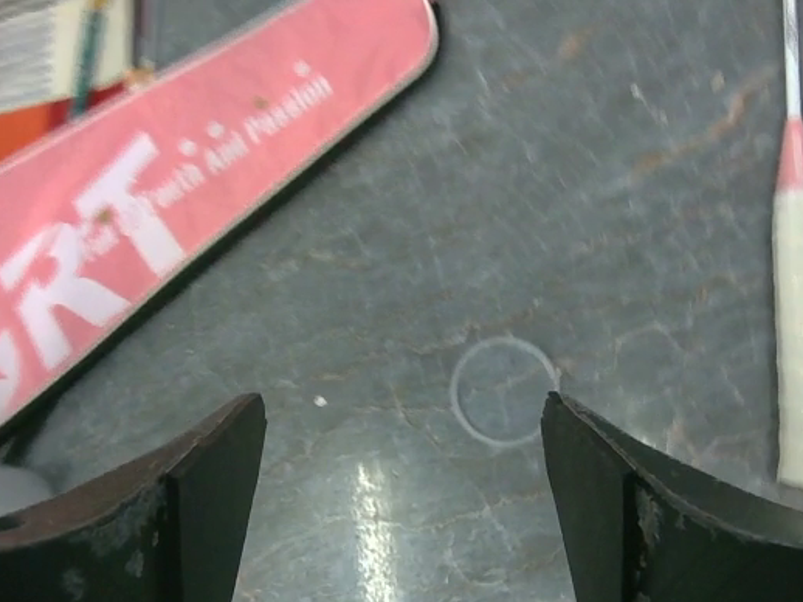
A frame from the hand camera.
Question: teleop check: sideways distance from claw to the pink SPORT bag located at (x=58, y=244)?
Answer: 27.0 centimetres left

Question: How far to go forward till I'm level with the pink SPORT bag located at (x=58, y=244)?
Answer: 27.1 centimetres

